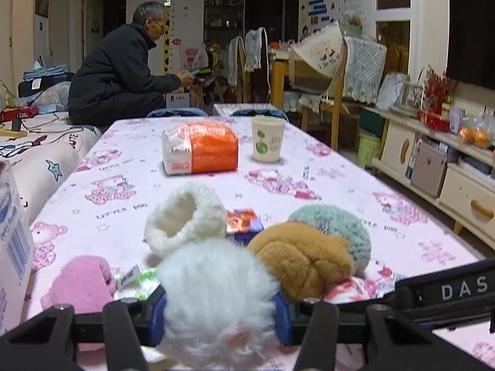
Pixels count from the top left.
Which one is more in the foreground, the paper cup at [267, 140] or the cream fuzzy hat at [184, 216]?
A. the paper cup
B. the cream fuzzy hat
B. the cream fuzzy hat
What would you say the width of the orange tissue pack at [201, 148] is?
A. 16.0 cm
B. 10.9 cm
B. 10.9 cm
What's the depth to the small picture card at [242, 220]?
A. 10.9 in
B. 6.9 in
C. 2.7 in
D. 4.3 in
A. 10.9 in
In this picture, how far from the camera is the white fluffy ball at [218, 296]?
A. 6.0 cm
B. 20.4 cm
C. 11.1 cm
C. 11.1 cm
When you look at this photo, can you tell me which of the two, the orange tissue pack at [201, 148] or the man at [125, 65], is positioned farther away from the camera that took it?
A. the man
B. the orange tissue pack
A. the man
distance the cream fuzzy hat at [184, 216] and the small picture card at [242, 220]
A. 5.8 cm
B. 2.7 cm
A. 5.8 cm
